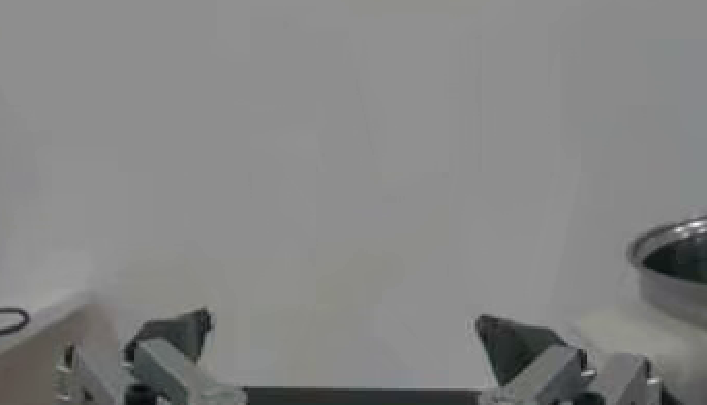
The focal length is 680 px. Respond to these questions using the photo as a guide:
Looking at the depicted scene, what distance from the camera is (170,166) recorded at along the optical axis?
69.0 centimetres

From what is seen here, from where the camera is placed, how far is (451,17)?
0.657 m

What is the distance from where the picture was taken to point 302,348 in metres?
0.695

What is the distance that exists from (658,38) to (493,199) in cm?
21.5

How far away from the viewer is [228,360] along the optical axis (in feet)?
2.301

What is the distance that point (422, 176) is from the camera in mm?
672

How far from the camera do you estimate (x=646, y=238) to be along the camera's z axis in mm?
454

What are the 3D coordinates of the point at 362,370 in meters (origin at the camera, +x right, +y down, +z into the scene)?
(0.008, 0.166, 0.692)

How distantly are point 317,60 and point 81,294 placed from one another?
33.9cm

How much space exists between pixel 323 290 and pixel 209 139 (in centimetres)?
19.1

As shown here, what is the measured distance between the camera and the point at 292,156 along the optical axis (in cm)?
68.0

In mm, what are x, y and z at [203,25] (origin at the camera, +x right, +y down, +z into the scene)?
(-153, -180, 676)

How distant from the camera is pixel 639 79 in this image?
64.7 cm

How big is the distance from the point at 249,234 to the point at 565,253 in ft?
1.018

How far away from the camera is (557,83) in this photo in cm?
65.4

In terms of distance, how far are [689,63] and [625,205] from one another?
14.5cm

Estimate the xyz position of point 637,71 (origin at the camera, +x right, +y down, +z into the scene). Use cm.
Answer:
(26.7, -12.4, 64.6)

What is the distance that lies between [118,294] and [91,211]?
0.091 m
